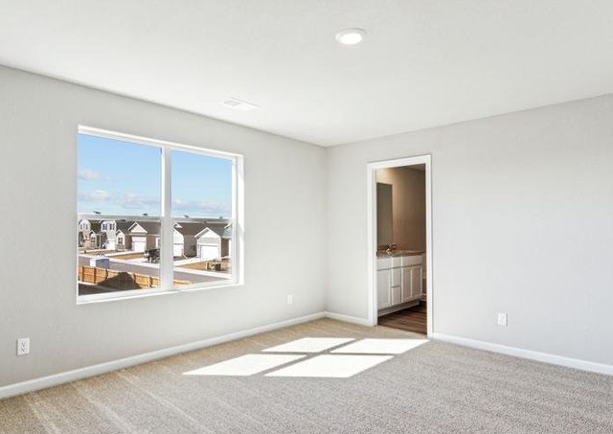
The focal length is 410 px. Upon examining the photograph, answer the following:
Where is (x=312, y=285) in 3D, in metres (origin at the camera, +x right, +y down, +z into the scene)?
(0.07, 0.96, 5.70)

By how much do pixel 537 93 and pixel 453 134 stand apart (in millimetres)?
1050

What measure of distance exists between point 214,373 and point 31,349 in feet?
4.78

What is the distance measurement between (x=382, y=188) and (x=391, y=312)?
202 centimetres

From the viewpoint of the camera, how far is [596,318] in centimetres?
388

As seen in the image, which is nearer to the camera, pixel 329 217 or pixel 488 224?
pixel 488 224

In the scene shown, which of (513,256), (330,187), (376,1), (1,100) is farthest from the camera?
(330,187)

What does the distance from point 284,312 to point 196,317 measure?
1379mm

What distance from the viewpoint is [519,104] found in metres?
4.16

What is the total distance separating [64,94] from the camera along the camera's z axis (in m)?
3.23

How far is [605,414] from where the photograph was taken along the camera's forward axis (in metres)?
2.98

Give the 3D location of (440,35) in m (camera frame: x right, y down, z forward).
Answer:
(0.82, -1.12, 2.66)

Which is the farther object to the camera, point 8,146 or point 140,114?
point 140,114

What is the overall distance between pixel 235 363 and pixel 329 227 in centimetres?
264

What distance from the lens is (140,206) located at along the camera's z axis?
12.6 feet

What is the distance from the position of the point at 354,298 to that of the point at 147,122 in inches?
136

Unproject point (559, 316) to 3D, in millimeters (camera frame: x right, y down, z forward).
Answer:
(2360, 940, 4067)

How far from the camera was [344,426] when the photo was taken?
2652 millimetres

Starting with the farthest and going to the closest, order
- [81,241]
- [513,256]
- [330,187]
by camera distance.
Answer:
1. [330,187]
2. [513,256]
3. [81,241]

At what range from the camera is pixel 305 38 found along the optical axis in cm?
262

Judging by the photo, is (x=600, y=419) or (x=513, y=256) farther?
(x=513, y=256)

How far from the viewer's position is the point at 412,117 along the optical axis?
14.8ft

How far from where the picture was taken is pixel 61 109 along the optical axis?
3.21 metres
